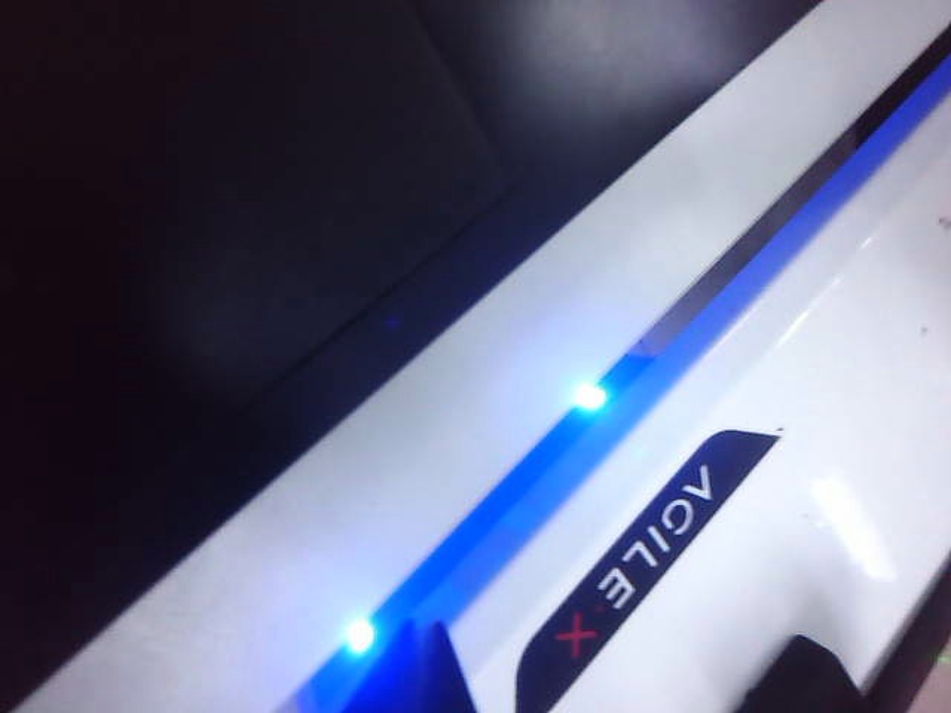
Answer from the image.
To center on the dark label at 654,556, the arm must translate right.
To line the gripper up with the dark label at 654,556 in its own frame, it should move 2.7 inches to the right and 4.1 inches down.
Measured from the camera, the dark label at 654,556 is 9.7 inches away.
